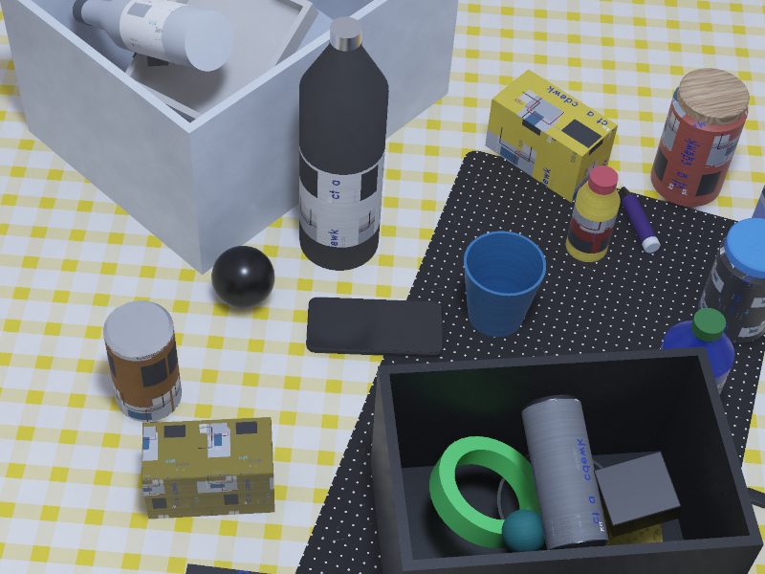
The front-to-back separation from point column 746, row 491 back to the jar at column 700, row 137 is 0.3m.
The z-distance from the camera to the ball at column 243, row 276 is 1.4m.
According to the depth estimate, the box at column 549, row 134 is 1.6m from the camera.
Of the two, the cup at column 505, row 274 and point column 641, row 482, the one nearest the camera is point column 641, row 482.
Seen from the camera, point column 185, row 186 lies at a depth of 1.4m.
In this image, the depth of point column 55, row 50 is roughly 1.4m.
